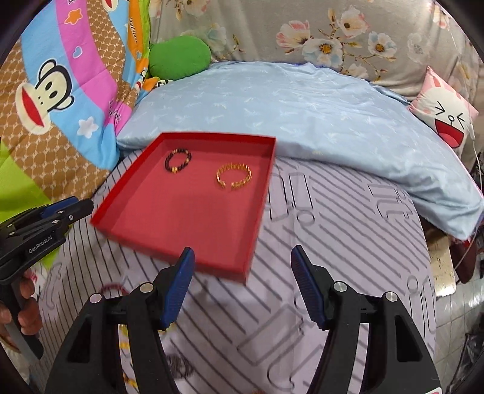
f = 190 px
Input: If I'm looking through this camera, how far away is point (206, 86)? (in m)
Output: 0.581
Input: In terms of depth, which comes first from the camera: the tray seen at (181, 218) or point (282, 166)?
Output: tray seen at (181, 218)
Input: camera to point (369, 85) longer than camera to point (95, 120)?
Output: Yes.
